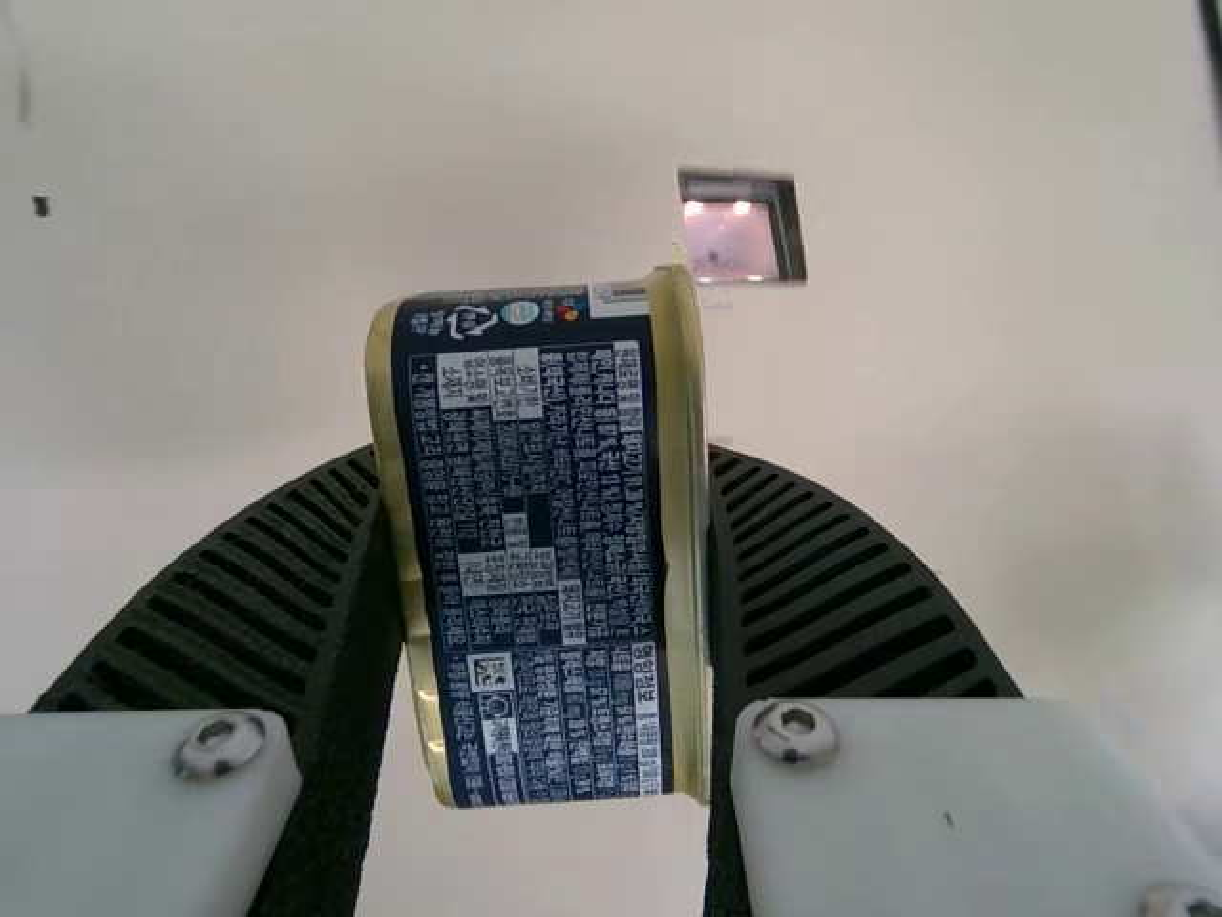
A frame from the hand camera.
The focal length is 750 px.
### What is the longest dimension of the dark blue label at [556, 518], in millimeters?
83 millimetres.

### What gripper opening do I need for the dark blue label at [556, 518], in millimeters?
37 millimetres.

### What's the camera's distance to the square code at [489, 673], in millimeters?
118 millimetres.

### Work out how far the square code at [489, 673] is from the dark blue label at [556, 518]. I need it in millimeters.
28 millimetres.

